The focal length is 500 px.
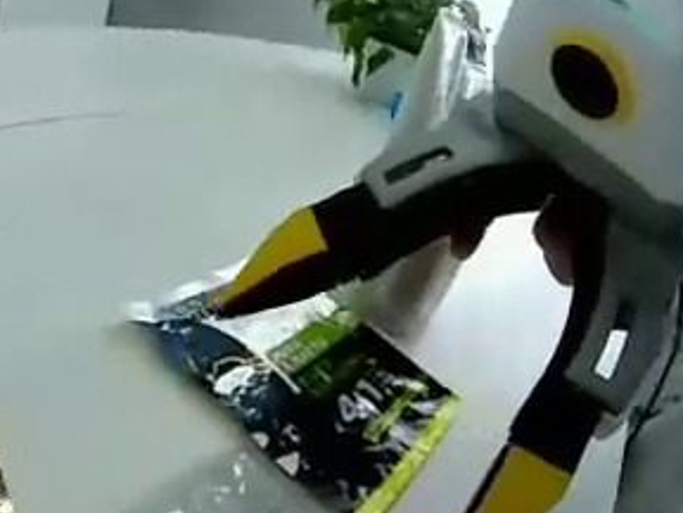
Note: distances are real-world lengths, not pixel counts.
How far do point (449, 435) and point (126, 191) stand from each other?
0.922 feet

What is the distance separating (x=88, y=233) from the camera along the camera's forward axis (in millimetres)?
291

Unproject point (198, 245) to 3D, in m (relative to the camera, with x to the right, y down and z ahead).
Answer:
(-0.094, -0.008, 0.322)

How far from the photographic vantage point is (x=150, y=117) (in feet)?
1.675

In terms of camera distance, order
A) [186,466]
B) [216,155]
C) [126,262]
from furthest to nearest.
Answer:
[216,155] → [126,262] → [186,466]

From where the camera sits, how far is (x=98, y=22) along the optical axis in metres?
2.673

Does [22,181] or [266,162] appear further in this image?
[266,162]

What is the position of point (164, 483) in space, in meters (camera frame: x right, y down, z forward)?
(-0.066, 0.088, 0.172)

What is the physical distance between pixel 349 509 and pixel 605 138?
0.168 metres

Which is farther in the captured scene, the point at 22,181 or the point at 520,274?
the point at 520,274

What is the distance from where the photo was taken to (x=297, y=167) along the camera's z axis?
514 millimetres

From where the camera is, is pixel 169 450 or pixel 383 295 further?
pixel 383 295

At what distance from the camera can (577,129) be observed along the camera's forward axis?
0.139 meters

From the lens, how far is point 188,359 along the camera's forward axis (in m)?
0.228

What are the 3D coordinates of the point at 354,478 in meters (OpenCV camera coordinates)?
(0.009, 0.096, 0.207)

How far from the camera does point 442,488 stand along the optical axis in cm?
22.6

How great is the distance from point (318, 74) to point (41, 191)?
2.946 ft

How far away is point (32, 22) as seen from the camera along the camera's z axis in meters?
2.303

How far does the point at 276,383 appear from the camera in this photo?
0.238m

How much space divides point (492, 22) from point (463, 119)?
8.152ft

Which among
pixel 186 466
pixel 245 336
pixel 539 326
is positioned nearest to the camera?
pixel 186 466

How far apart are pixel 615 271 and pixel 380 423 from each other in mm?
143

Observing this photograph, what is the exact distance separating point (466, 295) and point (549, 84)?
28.8cm
